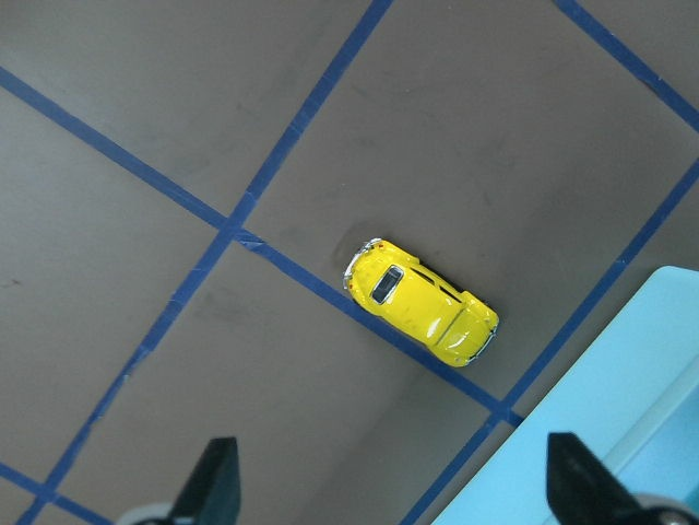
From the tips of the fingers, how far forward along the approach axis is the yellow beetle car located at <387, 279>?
The along-axis distance from the fingertips to the yellow beetle car located at <387, 279> works out to 16.1 centimetres.
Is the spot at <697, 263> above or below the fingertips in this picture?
The spot at <697, 263> appears above the fingertips in the picture.
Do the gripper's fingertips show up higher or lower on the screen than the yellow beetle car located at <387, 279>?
In the image, the gripper's fingertips appear lower than the yellow beetle car located at <387, 279>.
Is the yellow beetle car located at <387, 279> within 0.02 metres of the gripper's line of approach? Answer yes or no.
No
